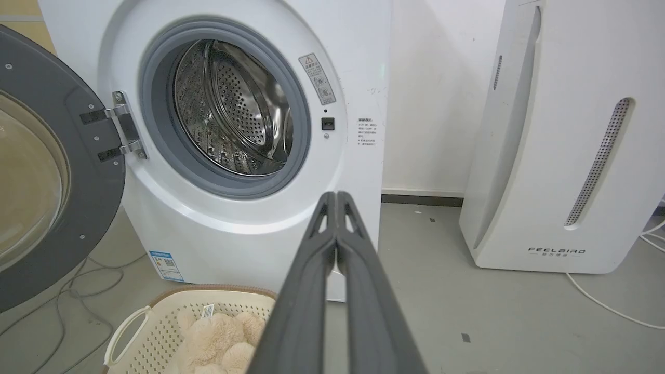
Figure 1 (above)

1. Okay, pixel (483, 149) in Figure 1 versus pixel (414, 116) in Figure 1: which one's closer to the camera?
pixel (483, 149) in Figure 1
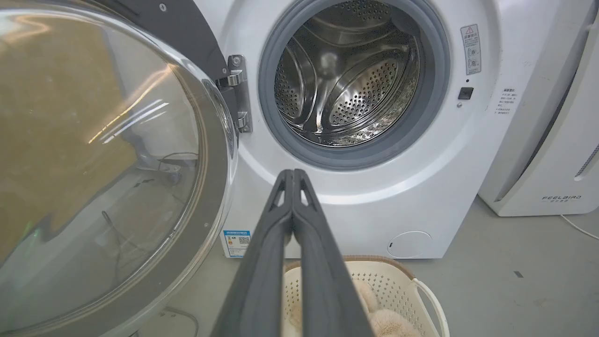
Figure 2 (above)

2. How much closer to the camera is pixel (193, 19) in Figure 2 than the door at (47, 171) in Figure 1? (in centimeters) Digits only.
12.5
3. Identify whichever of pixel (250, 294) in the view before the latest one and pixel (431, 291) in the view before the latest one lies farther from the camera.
pixel (431, 291) in the view before the latest one
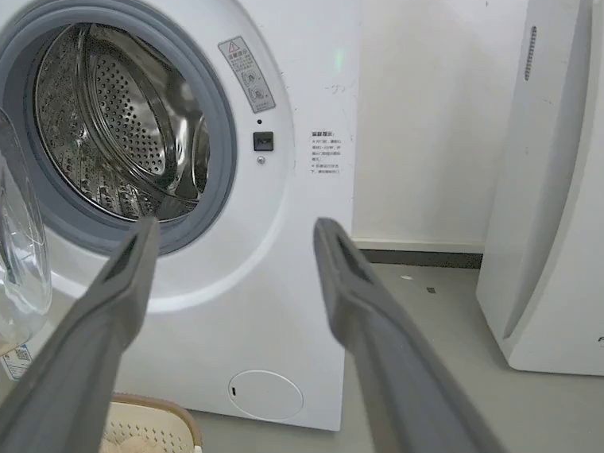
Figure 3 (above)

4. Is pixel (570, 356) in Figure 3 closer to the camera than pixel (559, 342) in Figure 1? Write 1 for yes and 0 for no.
0
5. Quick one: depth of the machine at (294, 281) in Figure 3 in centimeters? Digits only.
49.7
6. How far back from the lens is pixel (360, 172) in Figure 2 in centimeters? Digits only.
49.7
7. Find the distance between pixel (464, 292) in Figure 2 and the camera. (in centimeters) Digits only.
56.3
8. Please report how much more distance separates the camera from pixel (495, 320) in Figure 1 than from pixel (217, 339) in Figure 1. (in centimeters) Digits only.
12.9
